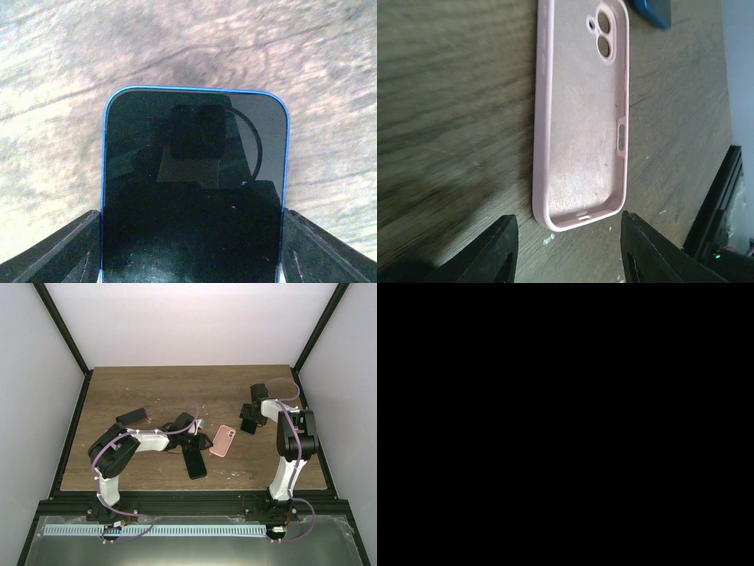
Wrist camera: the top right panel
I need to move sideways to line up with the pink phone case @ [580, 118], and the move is 0.7 centimetres to the right.
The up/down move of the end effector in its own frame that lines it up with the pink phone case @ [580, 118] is 2.4 centimetres up.
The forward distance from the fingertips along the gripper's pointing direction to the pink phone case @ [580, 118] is 7.0 centimetres.
